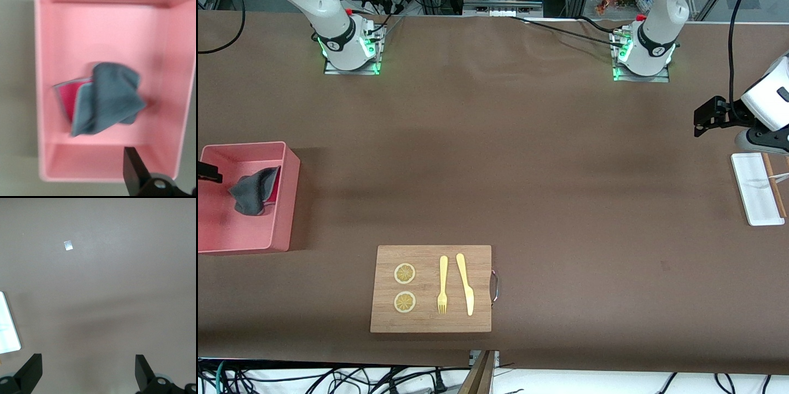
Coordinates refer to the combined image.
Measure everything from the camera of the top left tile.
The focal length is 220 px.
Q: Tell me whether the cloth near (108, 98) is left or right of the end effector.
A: Right, judging by the image.
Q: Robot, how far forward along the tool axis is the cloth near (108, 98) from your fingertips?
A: 24.9 centimetres forward.
